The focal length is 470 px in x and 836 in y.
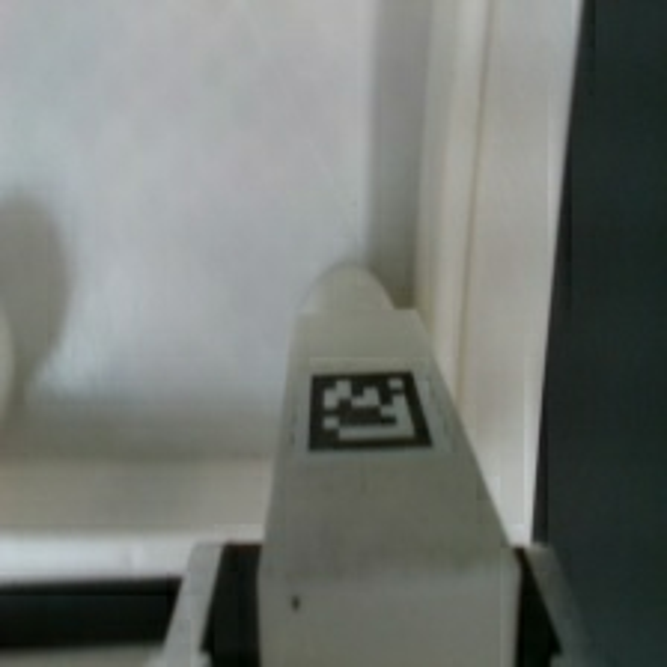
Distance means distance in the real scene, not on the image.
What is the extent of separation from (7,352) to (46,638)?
2.23 inches

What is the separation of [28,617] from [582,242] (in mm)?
190

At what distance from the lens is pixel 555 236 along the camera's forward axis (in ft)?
0.384

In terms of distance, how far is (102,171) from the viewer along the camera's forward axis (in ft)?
0.435

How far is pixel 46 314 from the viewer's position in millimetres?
138

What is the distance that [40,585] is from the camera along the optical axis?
0.152 m

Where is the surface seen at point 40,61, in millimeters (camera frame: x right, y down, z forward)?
(-80, -41, 127)

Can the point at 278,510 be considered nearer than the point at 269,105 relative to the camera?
Yes

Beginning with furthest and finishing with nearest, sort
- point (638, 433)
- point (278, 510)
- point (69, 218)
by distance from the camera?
point (638, 433)
point (69, 218)
point (278, 510)

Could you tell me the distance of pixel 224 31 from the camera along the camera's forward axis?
0.422 ft

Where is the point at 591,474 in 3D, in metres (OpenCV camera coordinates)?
(0.085, 0.028, 0.159)

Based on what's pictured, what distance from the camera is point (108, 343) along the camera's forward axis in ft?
0.461

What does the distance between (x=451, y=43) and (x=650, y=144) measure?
0.243ft

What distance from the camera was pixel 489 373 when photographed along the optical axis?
0.122 meters

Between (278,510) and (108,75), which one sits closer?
(278,510)

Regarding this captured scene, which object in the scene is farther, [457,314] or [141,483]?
[141,483]

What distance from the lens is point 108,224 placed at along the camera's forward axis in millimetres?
135

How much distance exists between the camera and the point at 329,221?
139mm

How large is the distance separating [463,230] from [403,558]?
2.63 inches

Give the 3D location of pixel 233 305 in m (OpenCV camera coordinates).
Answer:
(-0.031, -0.004, 0.141)

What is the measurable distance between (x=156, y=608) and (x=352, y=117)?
11.0cm

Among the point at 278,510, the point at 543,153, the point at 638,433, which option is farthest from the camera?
the point at 638,433
